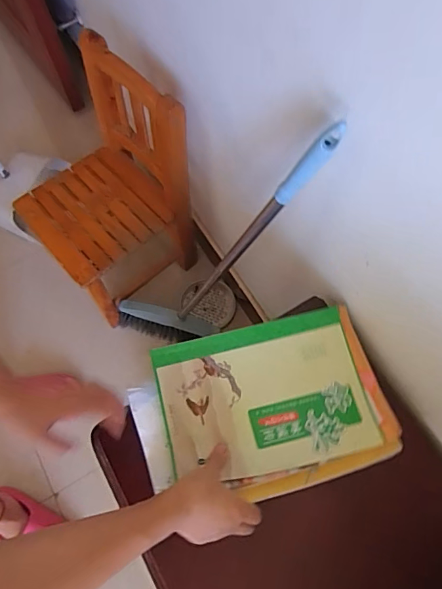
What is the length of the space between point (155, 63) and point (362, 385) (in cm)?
75.4

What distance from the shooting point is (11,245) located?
1.258m

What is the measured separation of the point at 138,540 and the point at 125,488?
17.3cm

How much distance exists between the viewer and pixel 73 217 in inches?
38.17

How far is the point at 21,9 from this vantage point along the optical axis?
127.9 cm

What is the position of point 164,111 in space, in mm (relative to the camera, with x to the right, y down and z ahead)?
(-97, -312, 760)

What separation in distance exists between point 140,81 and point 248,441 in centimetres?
61.1

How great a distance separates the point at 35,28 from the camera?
130.4 centimetres

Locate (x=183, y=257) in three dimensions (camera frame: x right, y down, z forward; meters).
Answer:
(-0.099, -0.097, 1.168)

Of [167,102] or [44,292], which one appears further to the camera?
[44,292]

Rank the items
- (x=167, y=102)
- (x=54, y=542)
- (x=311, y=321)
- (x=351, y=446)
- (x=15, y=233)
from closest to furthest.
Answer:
(x=54, y=542)
(x=351, y=446)
(x=311, y=321)
(x=167, y=102)
(x=15, y=233)

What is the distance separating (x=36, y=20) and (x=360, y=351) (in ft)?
4.266

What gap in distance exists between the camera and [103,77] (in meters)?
0.860

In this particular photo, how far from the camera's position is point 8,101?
6.679 feet

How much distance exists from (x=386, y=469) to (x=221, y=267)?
385 millimetres

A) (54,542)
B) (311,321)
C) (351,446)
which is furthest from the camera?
(311,321)

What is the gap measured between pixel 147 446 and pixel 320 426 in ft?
0.732

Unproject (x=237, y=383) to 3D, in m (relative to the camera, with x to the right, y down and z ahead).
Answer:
(0.021, 0.118, 0.589)

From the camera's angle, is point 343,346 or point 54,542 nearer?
point 54,542

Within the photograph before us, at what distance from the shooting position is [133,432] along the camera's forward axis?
0.586 metres

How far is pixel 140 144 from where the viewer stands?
947mm

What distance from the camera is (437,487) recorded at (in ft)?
1.982

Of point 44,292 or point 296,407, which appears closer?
point 296,407
